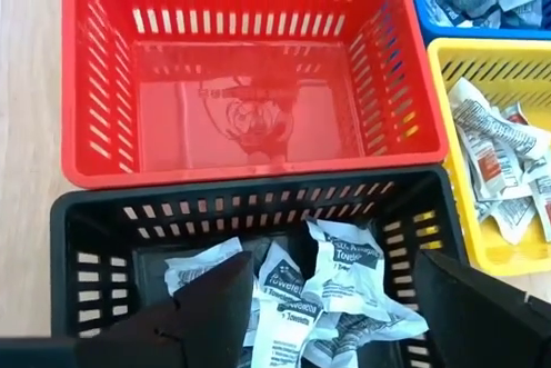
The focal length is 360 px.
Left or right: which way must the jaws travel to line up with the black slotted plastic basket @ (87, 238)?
The answer is left.
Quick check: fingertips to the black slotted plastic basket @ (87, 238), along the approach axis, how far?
About 23 millimeters along the axis.
